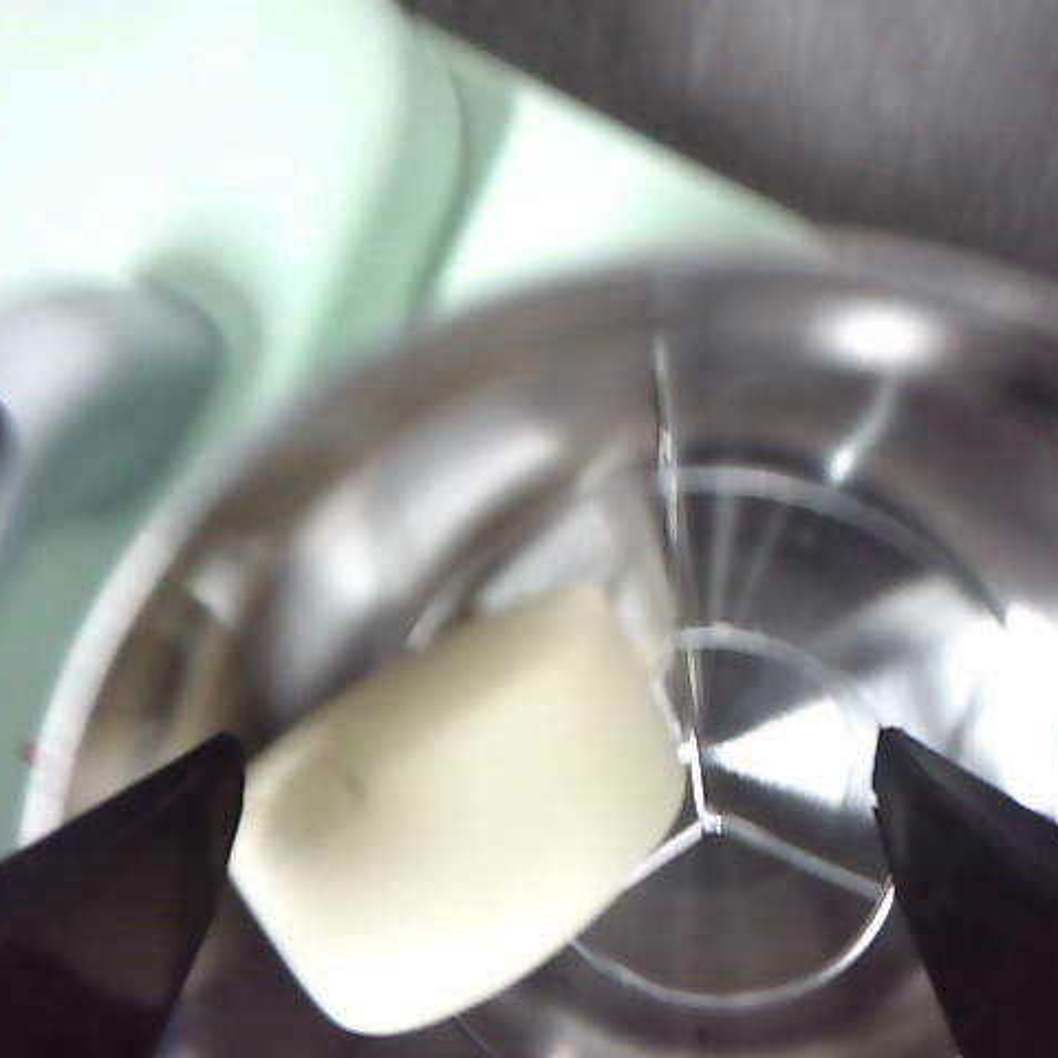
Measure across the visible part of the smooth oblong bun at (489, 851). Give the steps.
Actual size ~ 4.2 cm
Edges: (379, 671), (553, 954)
Size in pixels = sqrt((553 - 379)**2 + (954 - 671)**2) = 332 px
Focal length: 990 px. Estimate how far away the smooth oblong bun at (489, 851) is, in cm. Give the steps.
Depth = focal length * actual size / size in pixels = 990 * 4.2 / 332 = 12.5 cm
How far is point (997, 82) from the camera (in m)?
0.222
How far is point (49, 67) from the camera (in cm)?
15.8
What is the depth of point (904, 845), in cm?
11.1
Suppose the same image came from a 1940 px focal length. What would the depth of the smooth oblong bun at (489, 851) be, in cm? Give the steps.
Depth = focal length * actual size / size in pixels = 1940 * 4.2 / 332 = 24.5 cm
